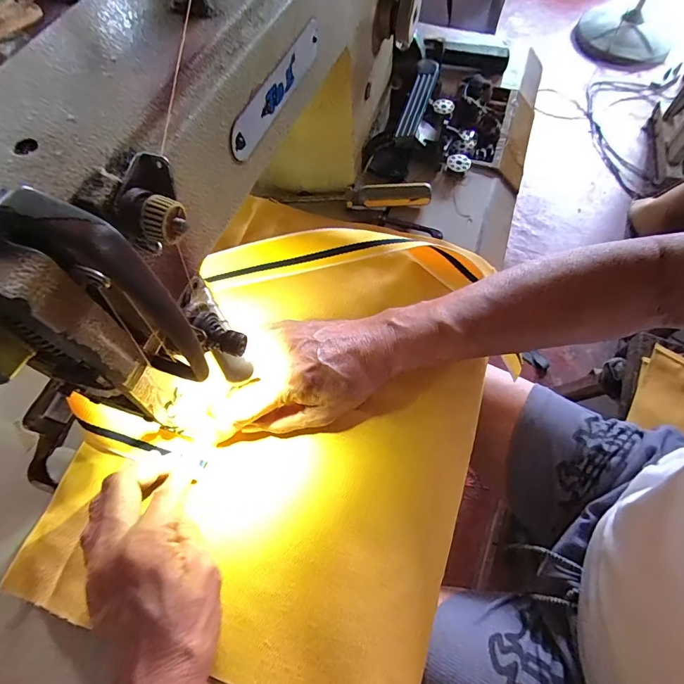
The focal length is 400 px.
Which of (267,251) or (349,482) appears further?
(267,251)

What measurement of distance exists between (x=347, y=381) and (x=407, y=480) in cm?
9.7

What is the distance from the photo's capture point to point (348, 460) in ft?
0.994

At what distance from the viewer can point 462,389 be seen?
0.337 metres

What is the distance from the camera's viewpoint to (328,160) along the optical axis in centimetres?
39.6

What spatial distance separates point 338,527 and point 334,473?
0.036 meters

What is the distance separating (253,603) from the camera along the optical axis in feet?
0.843

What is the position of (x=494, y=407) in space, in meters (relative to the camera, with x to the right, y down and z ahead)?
(0.183, 0.078, 0.485)

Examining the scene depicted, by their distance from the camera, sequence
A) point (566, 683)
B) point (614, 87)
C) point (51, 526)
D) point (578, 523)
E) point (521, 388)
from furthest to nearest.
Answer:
1. point (614, 87)
2. point (521, 388)
3. point (578, 523)
4. point (566, 683)
5. point (51, 526)

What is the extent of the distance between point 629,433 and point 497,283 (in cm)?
29.9

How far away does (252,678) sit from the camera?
24.2 centimetres

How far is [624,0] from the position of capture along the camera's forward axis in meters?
1.916

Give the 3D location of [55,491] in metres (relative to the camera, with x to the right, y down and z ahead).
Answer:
(-0.205, 0.107, 0.290)

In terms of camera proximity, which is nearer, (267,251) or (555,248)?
(267,251)

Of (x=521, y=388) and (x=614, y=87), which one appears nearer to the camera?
(x=521, y=388)

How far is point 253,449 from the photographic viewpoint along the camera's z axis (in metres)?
0.304

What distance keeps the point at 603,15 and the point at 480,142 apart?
2.235 meters

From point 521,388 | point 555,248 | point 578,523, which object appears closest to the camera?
point 578,523

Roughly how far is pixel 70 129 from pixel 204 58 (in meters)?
0.063

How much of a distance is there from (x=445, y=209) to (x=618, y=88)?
81.16 inches

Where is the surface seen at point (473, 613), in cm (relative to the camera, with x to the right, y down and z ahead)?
(13.8, 28.3, 42.2)

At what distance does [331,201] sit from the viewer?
40.9 centimetres

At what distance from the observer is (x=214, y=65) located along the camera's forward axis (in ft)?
0.556
